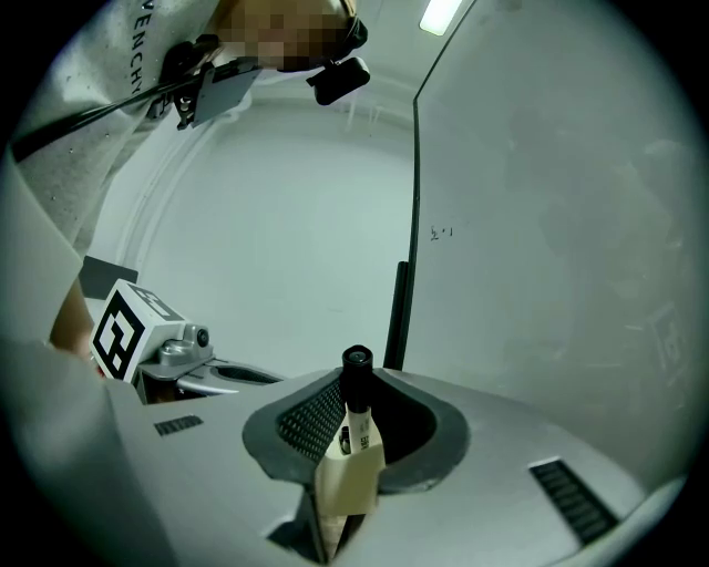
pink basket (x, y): no pink basket in this image
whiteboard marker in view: Y
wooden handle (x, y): not in frame
